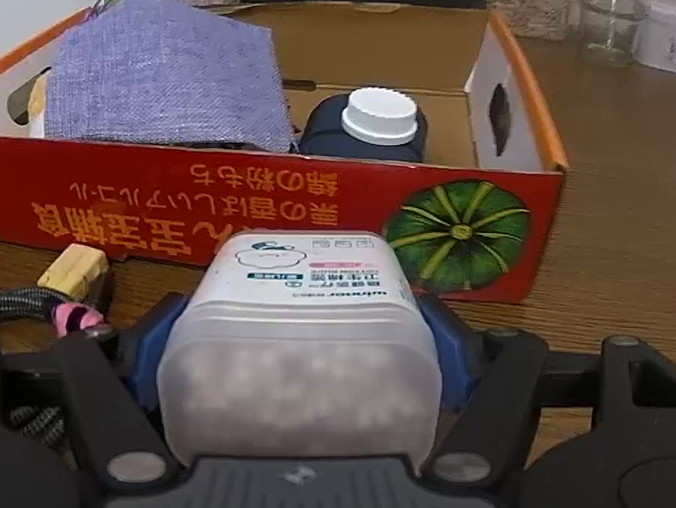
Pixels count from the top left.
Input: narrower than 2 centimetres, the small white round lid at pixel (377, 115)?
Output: No.
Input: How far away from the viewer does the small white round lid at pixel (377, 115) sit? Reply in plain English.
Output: Seen from the camera, the small white round lid at pixel (377, 115) lies at a depth of 28.7 centimetres.
